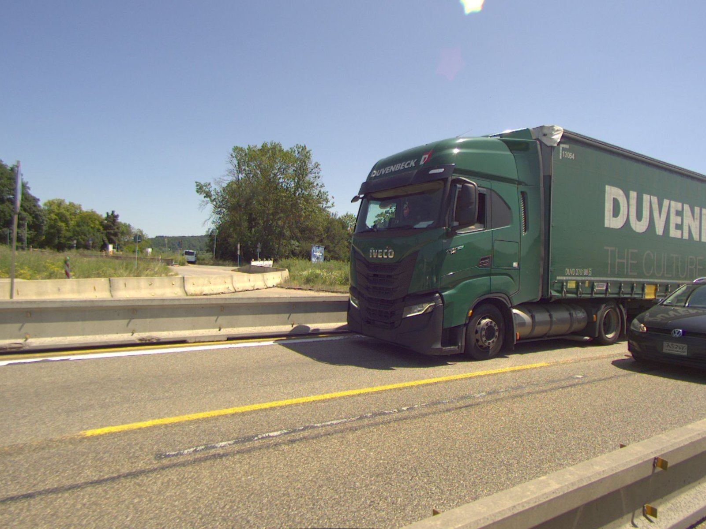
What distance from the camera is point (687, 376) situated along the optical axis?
6611 millimetres

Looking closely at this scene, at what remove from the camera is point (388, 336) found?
8.91m

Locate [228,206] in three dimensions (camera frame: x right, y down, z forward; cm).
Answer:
(-2218, -989, 7656)

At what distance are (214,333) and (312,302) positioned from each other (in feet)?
6.98

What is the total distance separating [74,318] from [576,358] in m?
8.33

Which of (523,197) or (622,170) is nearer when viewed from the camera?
(523,197)

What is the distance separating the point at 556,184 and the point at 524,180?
2.67ft

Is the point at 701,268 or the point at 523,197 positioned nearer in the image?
the point at 523,197

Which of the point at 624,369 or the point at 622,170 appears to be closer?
the point at 624,369

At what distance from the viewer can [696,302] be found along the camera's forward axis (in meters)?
7.61

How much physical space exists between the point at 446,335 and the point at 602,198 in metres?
4.90

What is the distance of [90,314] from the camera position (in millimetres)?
6966

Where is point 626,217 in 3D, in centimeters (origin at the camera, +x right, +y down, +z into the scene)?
(594, -98, 972)

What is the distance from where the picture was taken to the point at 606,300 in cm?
955

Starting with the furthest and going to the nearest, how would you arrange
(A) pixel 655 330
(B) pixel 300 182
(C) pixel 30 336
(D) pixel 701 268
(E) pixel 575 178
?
1. (B) pixel 300 182
2. (D) pixel 701 268
3. (E) pixel 575 178
4. (A) pixel 655 330
5. (C) pixel 30 336

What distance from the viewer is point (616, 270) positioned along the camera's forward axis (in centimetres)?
960

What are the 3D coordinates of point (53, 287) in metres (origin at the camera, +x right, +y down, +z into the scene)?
(-9.10, 0.67, 12.78)

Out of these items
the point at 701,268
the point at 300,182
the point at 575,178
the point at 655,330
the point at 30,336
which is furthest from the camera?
the point at 300,182

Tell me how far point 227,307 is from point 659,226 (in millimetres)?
10078

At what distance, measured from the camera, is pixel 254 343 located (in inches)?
301

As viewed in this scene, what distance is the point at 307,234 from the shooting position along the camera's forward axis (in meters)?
67.6

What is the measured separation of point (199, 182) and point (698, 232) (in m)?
61.0

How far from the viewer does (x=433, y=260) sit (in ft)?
24.2
